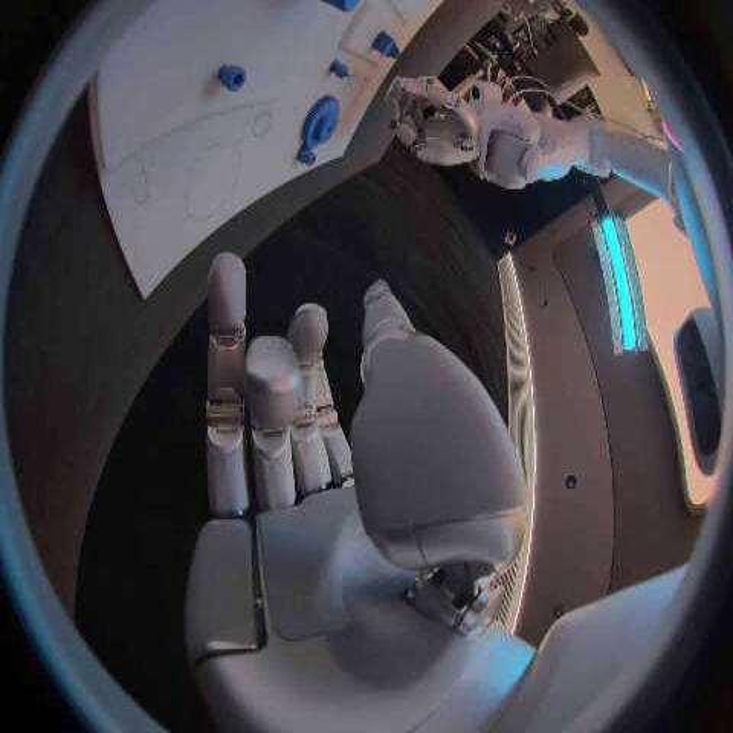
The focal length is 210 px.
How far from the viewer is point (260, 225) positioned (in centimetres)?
27.7

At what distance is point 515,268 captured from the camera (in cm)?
264.1

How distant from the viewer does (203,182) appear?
0.381ft

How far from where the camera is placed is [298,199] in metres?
0.333

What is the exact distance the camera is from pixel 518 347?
6.976 feet

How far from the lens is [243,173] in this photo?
0.154 metres

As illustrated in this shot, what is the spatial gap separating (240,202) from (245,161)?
0.046 metres

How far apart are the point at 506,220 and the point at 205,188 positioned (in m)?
3.869

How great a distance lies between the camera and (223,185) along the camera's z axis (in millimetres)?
141

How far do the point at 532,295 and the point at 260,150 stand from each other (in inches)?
126.56

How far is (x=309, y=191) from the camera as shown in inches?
13.75

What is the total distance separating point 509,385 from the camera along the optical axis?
6.733 feet

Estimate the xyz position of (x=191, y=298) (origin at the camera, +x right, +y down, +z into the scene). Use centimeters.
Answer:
(-22.0, -7.1, 20.9)

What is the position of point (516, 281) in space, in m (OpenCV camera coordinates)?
(2.391, -1.037, 2.521)

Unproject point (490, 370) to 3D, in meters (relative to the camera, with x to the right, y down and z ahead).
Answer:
(1.309, 0.034, 1.832)
